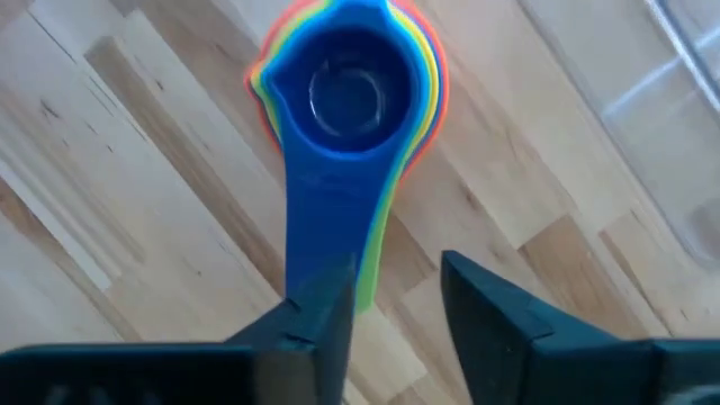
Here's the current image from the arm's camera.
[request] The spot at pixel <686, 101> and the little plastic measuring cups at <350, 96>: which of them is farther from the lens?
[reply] spot at pixel <686, 101>
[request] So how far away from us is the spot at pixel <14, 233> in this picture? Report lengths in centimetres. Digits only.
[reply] 22.6
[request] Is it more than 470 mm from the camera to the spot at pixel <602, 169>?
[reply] no
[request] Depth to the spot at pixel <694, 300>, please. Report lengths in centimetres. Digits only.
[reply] 22.1
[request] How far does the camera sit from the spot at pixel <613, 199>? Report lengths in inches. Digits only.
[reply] 8.5
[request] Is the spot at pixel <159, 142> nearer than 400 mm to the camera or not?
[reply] yes
